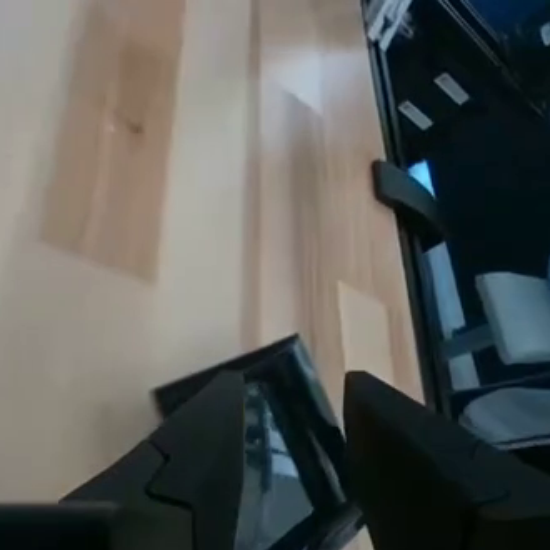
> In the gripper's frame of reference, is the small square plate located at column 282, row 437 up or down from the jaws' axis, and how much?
down 3.4 cm
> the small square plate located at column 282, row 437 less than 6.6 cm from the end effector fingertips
yes
